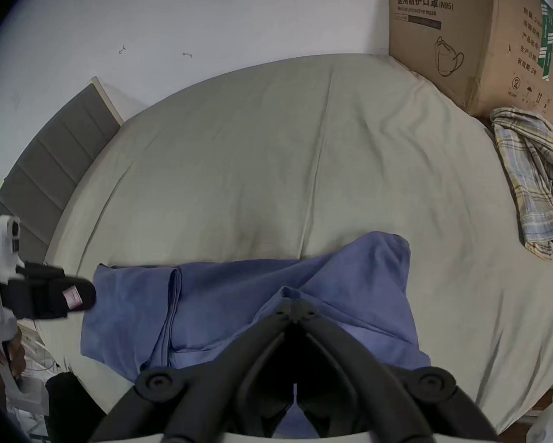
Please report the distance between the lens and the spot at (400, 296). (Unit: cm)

14.2

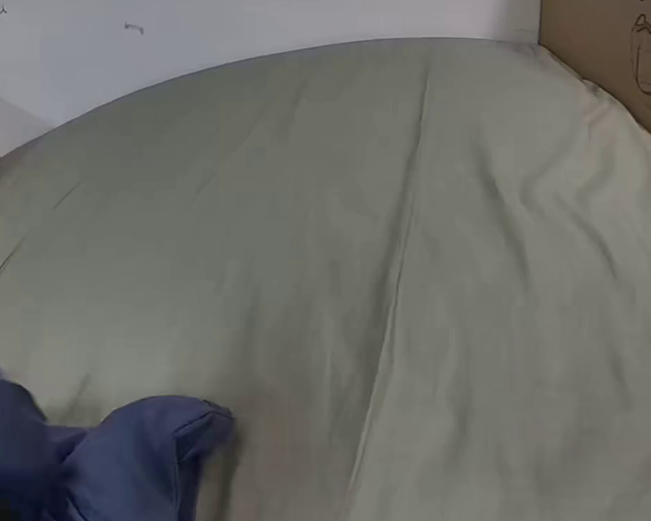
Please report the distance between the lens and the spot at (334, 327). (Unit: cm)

26.4

